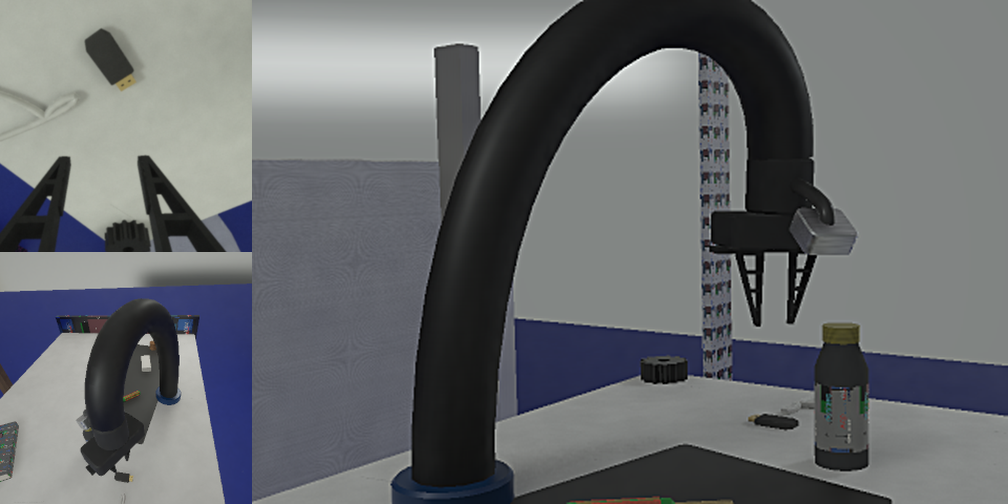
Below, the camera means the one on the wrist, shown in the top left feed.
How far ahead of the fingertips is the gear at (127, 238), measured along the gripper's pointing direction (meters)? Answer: Around 0.084 meters forward.
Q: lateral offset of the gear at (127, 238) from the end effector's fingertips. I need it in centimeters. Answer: 2.6 centimeters right to line up with the gear at (127, 238).
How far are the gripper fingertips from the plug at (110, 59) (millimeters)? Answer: approx 90 millimeters
